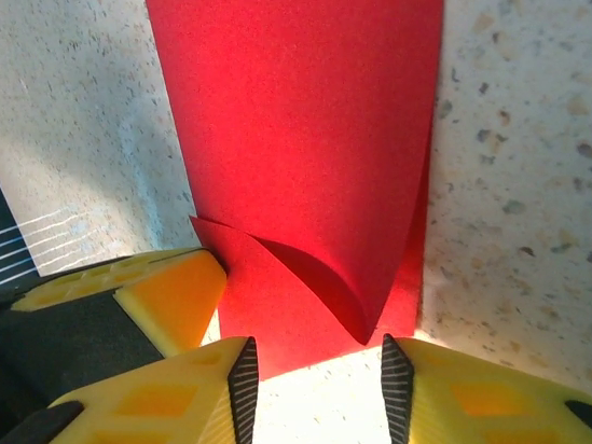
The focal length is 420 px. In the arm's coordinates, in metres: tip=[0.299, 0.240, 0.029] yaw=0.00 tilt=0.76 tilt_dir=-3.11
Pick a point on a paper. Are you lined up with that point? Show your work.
Paper: at (303, 99)
Spot straight below the gripper: (375, 311)
Error right in the picture ≈ -0.023 m
Error up in the picture ≈ 0.049 m
Picture right, in the arm's axes = (cos(yaw), sin(yaw)) = (cos(0.00), sin(0.00)) = (1.000, 0.000)
Picture up, in the arm's axes = (-sin(yaw), cos(yaw)) = (0.000, 1.000)
Move = error right × picture right + error up × picture up = -0.023 × (1.000, 0.000) + 0.049 × (0.000, 1.000) = (-0.023, 0.049) m
Target = tip + move = (0.299, 0.240) + (-0.023, 0.049) = (0.276, 0.289) m
Length of the move = √((-0.023)² + 0.049²) = 0.054 m
Lined up (within 0.02 m)? 0.054 ≥ 0.02, so no
